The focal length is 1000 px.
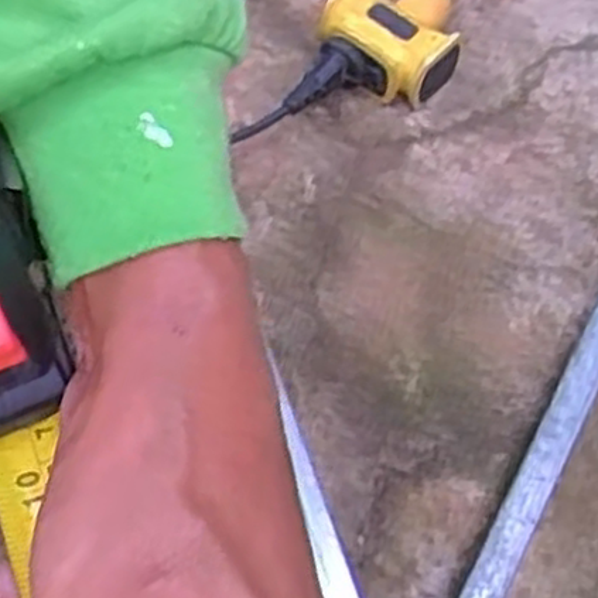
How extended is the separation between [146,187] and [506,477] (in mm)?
377

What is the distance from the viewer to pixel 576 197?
611mm

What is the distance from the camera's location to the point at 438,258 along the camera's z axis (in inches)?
23.35

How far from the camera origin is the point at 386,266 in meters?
0.590

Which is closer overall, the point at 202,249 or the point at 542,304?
the point at 202,249

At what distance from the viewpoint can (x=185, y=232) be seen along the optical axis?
0.680 ft

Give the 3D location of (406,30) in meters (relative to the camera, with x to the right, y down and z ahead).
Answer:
(0.067, -0.168, 0.621)

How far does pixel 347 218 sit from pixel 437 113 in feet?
0.315

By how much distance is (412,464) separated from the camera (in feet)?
1.769

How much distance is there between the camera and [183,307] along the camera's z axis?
206 mm

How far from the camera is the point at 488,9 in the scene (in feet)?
2.205

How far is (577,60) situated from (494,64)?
0.056 metres

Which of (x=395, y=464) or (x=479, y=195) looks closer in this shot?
(x=395, y=464)

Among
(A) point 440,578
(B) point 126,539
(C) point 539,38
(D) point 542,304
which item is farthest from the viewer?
(C) point 539,38

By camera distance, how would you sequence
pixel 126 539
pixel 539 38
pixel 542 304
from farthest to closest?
pixel 539 38, pixel 542 304, pixel 126 539

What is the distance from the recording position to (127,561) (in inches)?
7.46

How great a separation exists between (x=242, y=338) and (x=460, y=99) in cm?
46.6

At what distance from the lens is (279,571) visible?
20.1cm

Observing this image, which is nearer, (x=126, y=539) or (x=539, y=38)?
(x=126, y=539)

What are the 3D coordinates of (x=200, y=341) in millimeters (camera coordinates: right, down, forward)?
(-20, 9, 203)

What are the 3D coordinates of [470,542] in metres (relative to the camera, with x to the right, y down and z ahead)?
(0.088, 0.126, 0.521)

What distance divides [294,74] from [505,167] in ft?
0.508

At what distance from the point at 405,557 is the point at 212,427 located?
345mm
